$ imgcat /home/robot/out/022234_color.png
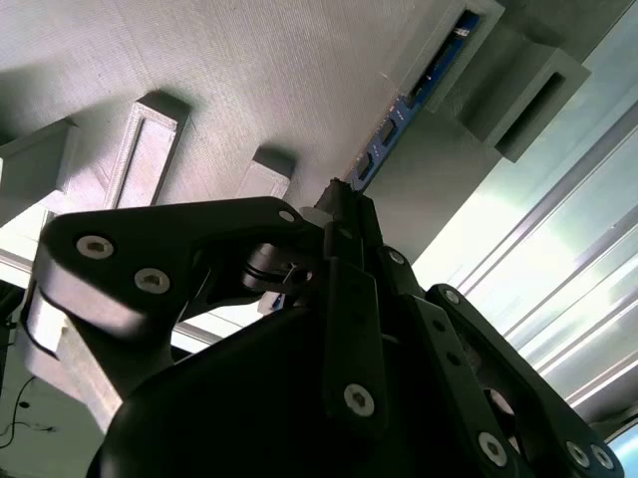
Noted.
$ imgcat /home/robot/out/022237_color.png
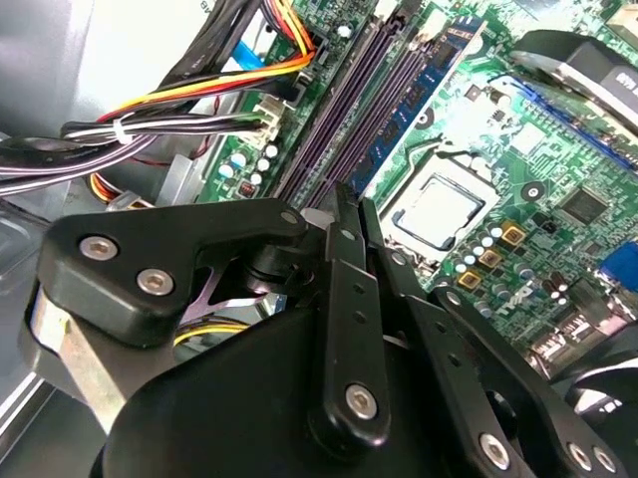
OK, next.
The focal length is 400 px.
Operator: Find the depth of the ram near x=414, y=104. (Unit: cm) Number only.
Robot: 16.4
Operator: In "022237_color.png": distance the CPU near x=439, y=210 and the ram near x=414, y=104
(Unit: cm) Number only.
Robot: 7.1
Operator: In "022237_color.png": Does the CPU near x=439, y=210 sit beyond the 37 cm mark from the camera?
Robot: no
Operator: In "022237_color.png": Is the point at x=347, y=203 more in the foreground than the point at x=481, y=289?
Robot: yes
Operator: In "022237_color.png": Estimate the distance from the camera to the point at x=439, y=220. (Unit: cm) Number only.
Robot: 21.8
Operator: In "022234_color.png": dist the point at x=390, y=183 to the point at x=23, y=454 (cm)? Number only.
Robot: 217.1
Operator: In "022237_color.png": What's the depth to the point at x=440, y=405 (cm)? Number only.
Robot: 7.5
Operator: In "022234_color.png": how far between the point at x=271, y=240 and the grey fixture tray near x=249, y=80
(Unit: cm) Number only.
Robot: 7.3
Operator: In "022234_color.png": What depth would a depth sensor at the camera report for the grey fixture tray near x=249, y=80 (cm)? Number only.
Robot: 14.8
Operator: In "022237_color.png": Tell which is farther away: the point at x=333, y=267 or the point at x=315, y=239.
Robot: point at x=315, y=239
